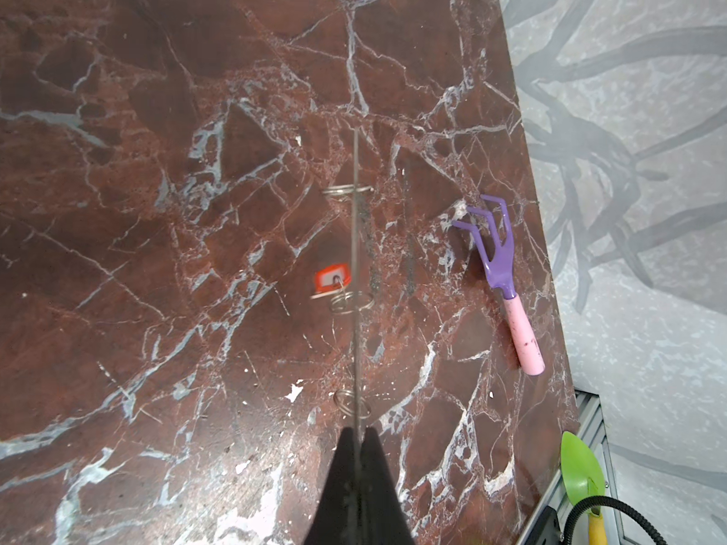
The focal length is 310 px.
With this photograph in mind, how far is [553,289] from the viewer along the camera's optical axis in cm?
45.4

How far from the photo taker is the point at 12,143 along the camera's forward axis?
136 mm

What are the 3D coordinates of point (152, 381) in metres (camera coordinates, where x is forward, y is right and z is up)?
(0.165, -0.114, -0.055)

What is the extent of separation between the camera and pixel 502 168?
0.382 m

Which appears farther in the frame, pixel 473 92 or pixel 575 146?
pixel 575 146

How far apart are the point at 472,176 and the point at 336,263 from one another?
0.666 ft

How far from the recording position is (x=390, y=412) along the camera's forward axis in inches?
10.34

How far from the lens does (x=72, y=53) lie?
0.149 metres

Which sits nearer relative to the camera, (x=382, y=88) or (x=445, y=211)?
(x=382, y=88)

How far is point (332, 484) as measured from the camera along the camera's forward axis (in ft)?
0.232

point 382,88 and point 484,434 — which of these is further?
point 484,434

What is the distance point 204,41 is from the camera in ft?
0.606

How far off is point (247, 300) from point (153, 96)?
119 mm

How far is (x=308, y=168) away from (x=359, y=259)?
0.247 ft

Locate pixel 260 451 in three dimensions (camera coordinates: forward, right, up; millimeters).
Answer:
(197, -67, -108)

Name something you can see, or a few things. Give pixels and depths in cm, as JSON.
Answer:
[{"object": "small red plastic tag", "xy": [331, 278], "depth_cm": 23.2}, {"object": "plastic hand rake", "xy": [499, 257], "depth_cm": 33.2}]

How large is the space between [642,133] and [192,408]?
55.6cm

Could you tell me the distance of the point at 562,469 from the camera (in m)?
0.442
